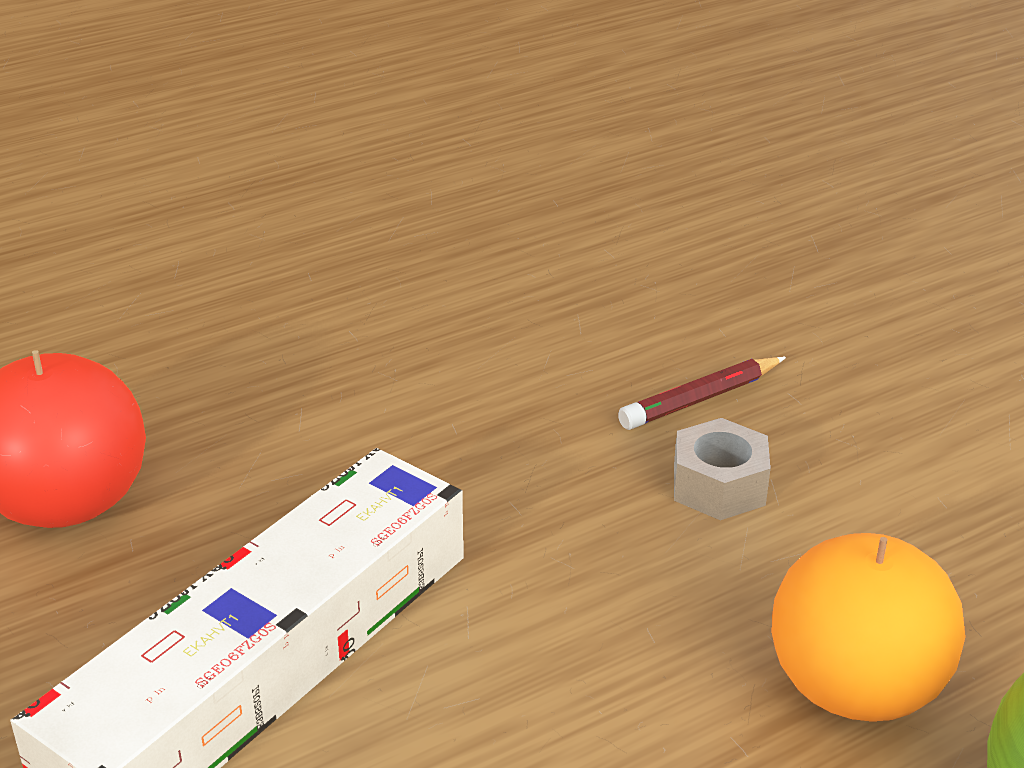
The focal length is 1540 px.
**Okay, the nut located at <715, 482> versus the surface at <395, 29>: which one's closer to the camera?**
The nut located at <715, 482>

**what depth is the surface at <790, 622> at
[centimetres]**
53.2 cm

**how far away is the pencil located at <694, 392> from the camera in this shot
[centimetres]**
69.9 cm

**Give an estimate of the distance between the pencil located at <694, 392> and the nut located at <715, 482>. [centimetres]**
7.8 cm

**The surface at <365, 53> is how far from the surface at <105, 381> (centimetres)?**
46.6 cm

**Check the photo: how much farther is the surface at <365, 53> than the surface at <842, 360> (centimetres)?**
28.8 cm

